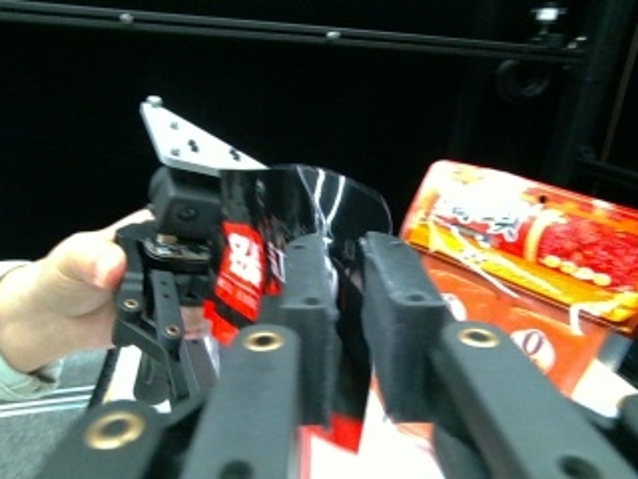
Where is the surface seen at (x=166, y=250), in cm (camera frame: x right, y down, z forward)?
(-7.7, 0.6, 21.7)

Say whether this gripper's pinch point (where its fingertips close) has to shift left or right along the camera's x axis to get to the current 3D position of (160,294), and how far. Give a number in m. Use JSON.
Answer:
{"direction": "left", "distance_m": 0.075}

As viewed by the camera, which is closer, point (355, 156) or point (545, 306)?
point (545, 306)

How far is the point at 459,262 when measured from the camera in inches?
14.06

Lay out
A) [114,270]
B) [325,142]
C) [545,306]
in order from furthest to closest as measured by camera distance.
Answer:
[325,142] > [545,306] > [114,270]

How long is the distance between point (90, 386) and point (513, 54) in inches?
62.25

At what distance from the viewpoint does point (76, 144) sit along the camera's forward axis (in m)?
1.010

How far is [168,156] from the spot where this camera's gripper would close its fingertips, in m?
0.127

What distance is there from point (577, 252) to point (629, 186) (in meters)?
1.071

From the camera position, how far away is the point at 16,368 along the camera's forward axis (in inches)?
11.55

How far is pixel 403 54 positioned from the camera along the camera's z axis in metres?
1.171

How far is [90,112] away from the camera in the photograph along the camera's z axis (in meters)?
0.991

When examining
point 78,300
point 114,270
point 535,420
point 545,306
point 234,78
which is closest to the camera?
point 535,420

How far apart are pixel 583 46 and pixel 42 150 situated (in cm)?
146.1

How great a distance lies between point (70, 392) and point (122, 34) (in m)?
1.034

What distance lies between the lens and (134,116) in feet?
3.354

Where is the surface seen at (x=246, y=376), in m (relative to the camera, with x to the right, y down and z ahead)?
(-0.011, 0.021, 0.066)

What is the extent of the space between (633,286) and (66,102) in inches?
42.85

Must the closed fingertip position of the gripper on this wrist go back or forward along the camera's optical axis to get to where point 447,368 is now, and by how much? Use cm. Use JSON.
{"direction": "back", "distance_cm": 4.1}

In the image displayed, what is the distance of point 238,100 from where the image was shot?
42.67 inches

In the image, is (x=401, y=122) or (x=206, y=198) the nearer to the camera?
(x=206, y=198)

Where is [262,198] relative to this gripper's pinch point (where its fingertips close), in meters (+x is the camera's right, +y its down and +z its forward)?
(-0.027, -0.022, 0.052)

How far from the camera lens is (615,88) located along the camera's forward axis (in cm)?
126.2

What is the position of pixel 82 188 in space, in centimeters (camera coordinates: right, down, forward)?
(-58.8, -12.6, 105.6)

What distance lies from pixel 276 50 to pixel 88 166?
21.22 inches

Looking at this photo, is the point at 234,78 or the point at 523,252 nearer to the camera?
the point at 523,252

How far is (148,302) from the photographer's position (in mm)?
191
